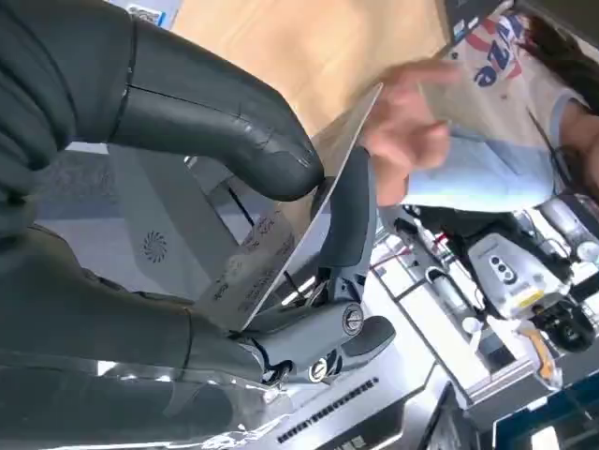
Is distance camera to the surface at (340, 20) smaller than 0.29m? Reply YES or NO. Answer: NO
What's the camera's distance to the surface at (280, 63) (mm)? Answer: 406mm
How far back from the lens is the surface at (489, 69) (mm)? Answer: 714mm
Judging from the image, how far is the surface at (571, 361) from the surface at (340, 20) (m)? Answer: 4.161m
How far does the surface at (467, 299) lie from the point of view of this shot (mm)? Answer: 1928mm
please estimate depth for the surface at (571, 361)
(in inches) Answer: 137.7in
